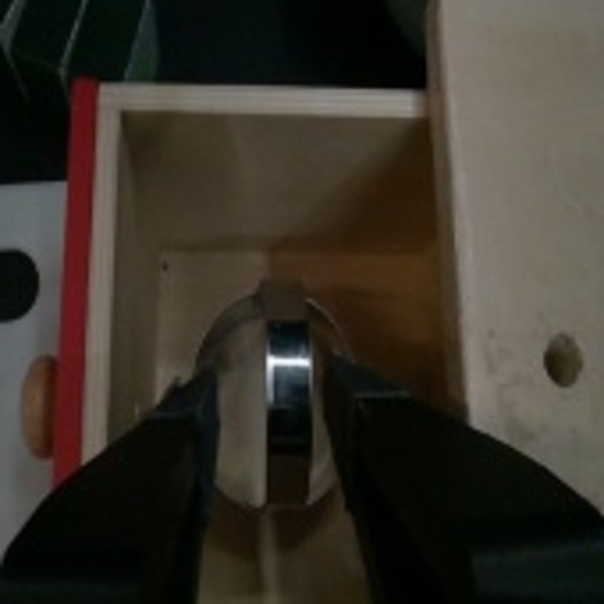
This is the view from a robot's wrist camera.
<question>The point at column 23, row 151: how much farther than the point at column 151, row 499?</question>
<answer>157 mm</answer>
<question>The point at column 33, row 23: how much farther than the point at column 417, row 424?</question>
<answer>110 mm</answer>
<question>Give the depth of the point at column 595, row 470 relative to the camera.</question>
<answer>139 mm</answer>
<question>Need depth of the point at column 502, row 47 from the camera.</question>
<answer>160 mm</answer>
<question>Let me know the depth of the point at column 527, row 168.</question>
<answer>152 mm</answer>
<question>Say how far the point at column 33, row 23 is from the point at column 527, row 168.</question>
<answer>186 mm</answer>
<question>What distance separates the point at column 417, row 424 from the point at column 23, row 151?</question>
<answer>210 mm</answer>
